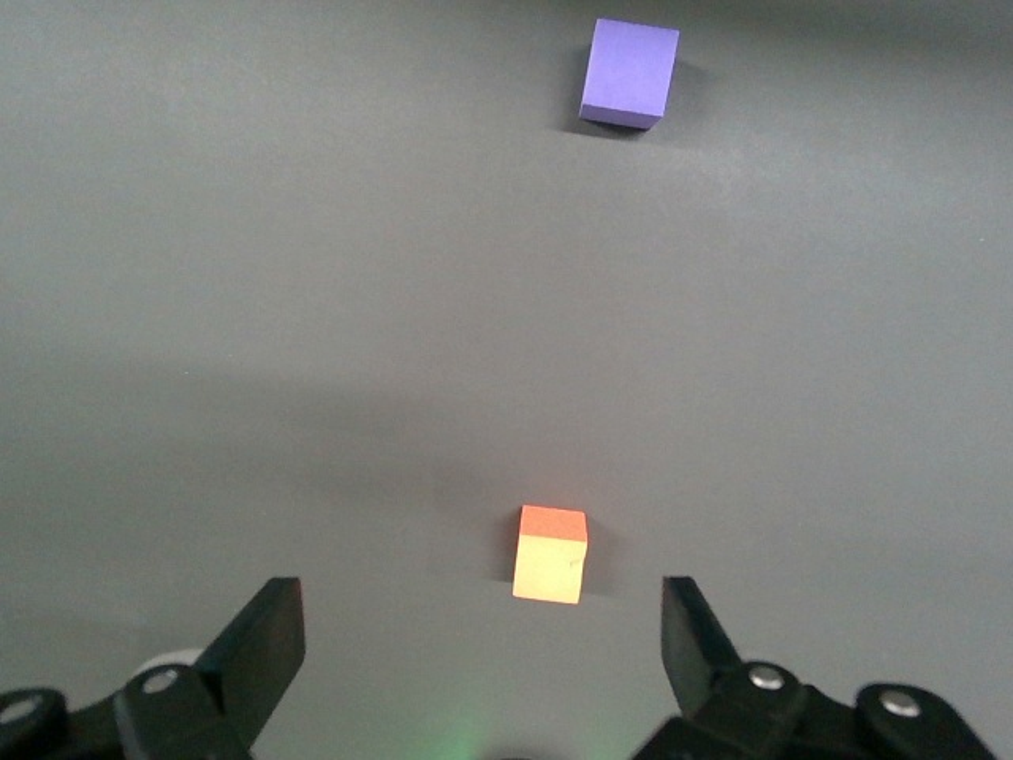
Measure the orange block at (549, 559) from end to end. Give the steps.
Actual size ≈ 8.2 cm
Endpoints: (545, 600), (556, 509)
Size in pixels = √((556 − 545)² + (600 − 509)²) = 92 px
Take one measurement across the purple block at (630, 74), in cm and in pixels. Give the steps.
Actual size ≈ 6.2 cm
Endpoints: (587, 67), (670, 82)
Size in pixels = √((670 − 587)² + (82 − 67)²) = 84 px
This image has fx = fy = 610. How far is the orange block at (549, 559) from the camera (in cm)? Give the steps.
Distance = focal length × actual size ÷ size in pixels = 610 × 8.2 ÷ 92 = 54.4 cm
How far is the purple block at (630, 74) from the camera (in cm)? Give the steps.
Distance = focal length × actual size ÷ size in pixels = 610 × 6.2 ÷ 84 = 45.0 cm
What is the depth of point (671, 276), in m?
0.535
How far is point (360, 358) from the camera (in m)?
0.569
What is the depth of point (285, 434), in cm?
59.0
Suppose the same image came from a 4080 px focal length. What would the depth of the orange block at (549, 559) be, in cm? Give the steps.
Distance = focal length × actual size ÷ size in pixels = 4080 × 8.2 ÷ 92 = 363.7 cm
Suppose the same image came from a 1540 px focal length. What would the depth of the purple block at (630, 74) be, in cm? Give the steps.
Distance = focal length × actual size ÷ size in pixels = 1540 × 6.2 ÷ 84 = 113.7 cm
